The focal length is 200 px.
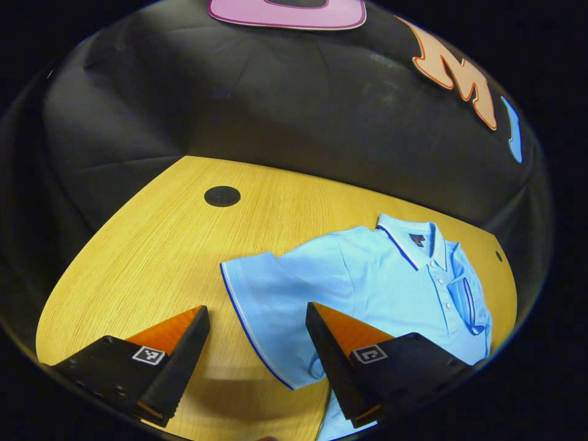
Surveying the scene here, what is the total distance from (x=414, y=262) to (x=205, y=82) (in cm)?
46.2

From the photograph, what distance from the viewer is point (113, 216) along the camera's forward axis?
0.19m

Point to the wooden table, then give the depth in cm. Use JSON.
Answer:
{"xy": [155, 245], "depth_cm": 18.0}

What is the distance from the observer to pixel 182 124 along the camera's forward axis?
280mm

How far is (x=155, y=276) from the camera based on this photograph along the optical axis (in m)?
0.15

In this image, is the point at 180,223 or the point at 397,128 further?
the point at 397,128

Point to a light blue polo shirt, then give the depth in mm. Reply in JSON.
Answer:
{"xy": [376, 275], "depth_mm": 218}

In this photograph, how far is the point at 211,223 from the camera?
0.23 metres

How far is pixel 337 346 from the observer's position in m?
0.08

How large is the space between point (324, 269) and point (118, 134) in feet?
1.52

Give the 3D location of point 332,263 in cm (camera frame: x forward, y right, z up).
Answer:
(22.0, 4.6, -5.5)

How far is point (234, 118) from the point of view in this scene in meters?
0.29

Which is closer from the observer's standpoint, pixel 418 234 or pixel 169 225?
pixel 169 225

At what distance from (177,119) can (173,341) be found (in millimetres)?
382

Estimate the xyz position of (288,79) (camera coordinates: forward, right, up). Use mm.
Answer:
(240, 5, 259)

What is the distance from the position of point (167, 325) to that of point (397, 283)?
0.816ft

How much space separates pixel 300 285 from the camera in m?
0.19

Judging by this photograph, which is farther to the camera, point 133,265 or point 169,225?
point 169,225

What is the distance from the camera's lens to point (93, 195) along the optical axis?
0.29 m
